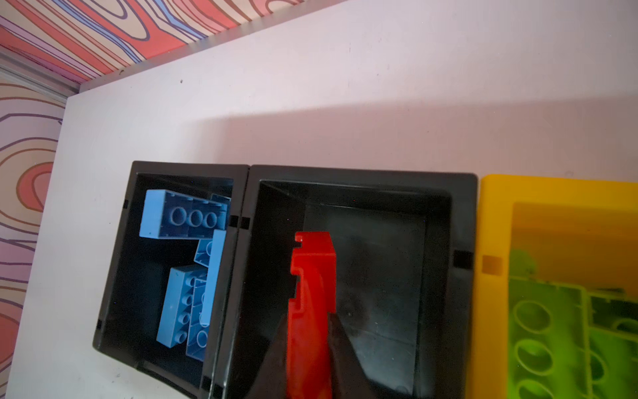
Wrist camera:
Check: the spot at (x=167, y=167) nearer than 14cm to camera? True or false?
False
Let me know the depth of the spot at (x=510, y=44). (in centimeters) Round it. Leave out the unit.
17
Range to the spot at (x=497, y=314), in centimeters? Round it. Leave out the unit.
9
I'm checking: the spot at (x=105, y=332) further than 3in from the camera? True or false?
True
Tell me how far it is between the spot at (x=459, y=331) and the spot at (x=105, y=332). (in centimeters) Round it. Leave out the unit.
25
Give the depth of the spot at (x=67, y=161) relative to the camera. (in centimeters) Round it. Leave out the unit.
40
